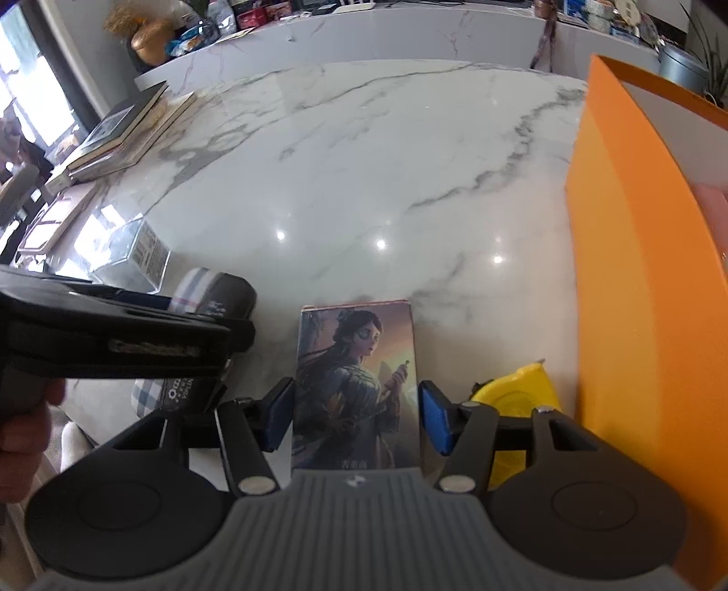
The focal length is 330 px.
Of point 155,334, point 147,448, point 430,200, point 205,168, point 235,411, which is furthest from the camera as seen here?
point 205,168

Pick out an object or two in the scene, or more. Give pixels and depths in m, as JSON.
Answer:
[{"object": "orange box", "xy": [637, 282], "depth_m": 0.099}, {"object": "card box", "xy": [357, 387], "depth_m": 0.126}]

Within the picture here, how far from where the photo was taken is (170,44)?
55.87 inches

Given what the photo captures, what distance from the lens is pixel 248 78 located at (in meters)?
0.47

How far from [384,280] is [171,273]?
0.570 feet

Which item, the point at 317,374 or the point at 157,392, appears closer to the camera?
the point at 317,374

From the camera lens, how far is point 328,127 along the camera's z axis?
1.027ft

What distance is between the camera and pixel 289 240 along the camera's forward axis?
236 mm

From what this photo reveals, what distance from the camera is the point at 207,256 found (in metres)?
0.25

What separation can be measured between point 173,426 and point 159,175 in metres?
0.39

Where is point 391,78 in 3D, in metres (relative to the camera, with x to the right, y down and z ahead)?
(0.043, -0.293, 0.363)

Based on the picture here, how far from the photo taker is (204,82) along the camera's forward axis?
1613 mm

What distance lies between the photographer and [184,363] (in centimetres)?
12.7

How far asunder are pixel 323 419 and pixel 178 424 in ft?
0.19

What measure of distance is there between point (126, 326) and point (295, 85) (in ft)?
1.46

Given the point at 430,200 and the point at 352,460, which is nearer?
the point at 352,460

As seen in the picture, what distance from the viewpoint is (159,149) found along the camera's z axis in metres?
0.39

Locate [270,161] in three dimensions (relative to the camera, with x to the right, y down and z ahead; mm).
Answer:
(-86, -140, 298)
